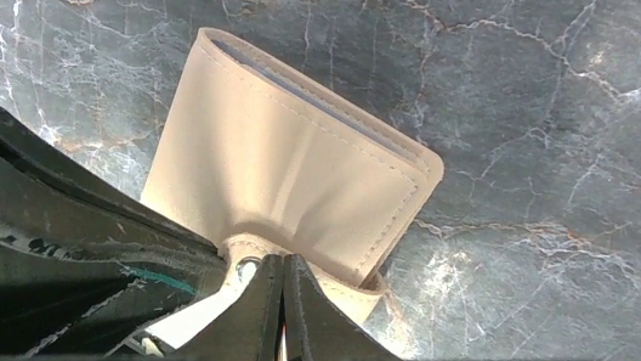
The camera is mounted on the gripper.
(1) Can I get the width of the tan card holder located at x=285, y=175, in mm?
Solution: 53 millimeters
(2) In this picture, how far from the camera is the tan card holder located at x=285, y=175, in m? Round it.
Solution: 0.15 meters
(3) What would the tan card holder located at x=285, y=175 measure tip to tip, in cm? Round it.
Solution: 8 centimeters
